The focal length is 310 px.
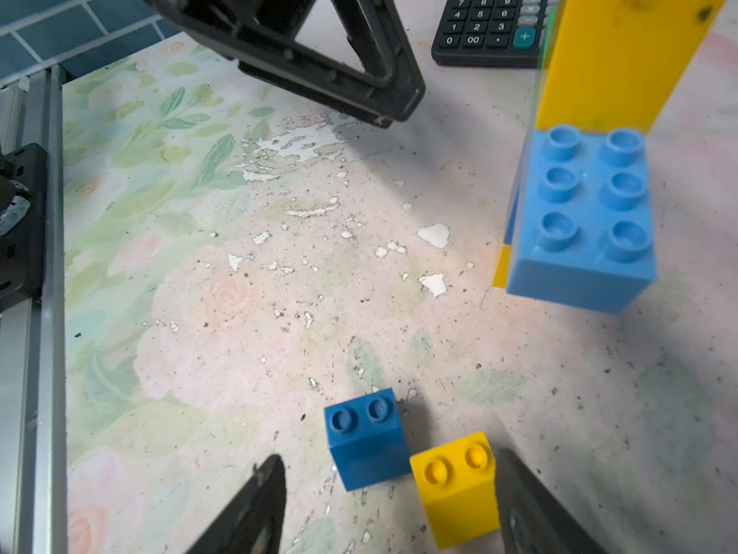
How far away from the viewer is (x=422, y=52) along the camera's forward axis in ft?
1.07

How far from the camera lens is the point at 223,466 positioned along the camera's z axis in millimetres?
161

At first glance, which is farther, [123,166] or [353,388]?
[123,166]

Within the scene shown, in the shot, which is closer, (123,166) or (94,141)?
(123,166)

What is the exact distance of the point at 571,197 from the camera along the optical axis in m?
0.09

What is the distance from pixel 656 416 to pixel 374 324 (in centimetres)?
14.3

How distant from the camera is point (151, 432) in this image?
0.18m

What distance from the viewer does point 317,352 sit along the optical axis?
183 millimetres

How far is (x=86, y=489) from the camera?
6.66 inches

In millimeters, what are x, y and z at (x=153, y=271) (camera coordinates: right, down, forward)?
(-159, -3, 239)

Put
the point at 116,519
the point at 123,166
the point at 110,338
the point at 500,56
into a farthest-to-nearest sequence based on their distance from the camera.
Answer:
the point at 123,166 > the point at 500,56 > the point at 110,338 > the point at 116,519

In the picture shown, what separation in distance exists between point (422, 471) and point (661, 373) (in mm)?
129

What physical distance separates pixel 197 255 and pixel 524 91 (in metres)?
0.30

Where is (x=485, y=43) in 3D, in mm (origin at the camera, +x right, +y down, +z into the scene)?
(108, -200, 289)

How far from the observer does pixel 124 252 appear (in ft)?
0.84

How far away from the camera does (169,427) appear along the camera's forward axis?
0.581 ft

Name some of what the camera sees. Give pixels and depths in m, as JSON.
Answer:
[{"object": "loose blue brick", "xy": [366, 439], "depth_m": 0.129}]

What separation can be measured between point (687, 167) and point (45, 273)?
478 millimetres
